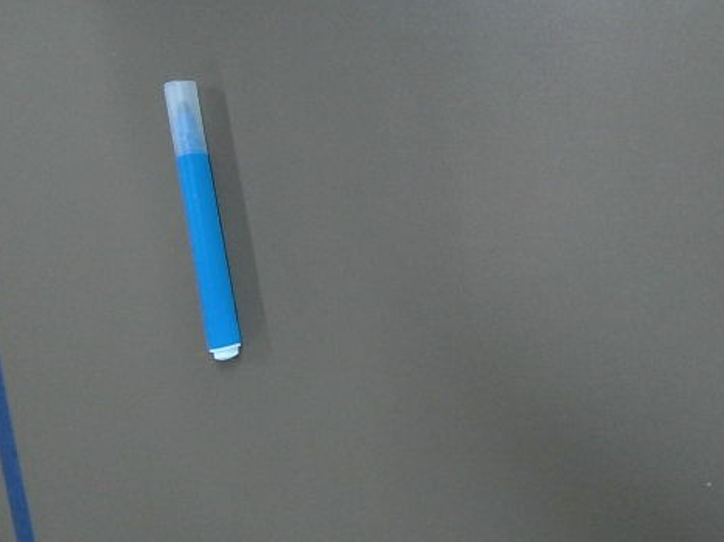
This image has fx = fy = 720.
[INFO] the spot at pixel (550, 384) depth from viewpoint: 325mm.
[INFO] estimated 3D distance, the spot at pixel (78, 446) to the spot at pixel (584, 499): 249mm.
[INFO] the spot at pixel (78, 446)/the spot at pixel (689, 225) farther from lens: The spot at pixel (78, 446).
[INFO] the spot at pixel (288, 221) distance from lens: 346mm.
